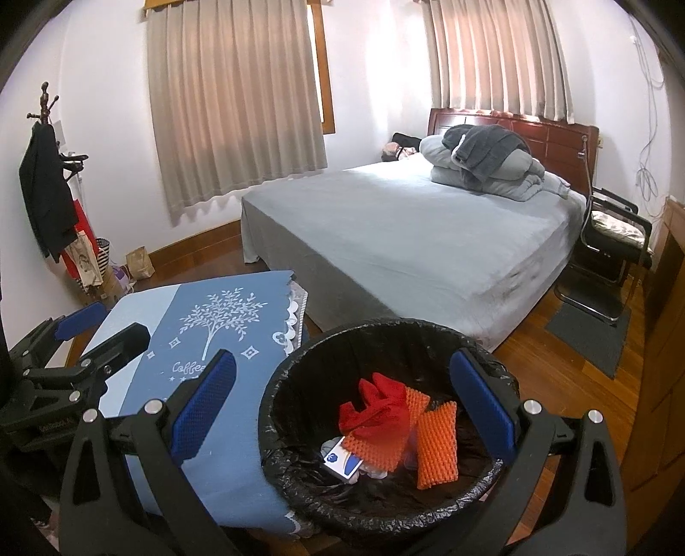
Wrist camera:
Report the depth value at the grey sheet near x=407, y=240. Give it in inches. Return JSON.
Answer:
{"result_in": 31.9}
Camera-to-black liner near x=296, y=355 range? Give it in inches. Return JSON.
Answer:
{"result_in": 15.2}
If you measured straight from the blue cloth near x=240, y=471 to the grey sheet near x=407, y=240 with a ruler, what would you get? Give it in inches. Return JSON.
Answer:
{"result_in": 29.6}
Which has the larger depth value, the surface at x=177, y=227 or the blue cloth near x=240, y=471? Return JSON.
Answer:
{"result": "surface at x=177, y=227"}
how much behind the surface at x=512, y=363 is the surface at x=348, y=108
Give it in inches. Return JSON.
Answer:
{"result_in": 58.1}
Find the depth of the surface at x=269, y=116. Give it in inches. Return JSON.
Answer:
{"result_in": 74.6}
Which sits in front relative to the camera, the surface at x=279, y=441 or the surface at x=132, y=185? Return JSON.
Answer:
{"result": "surface at x=279, y=441"}
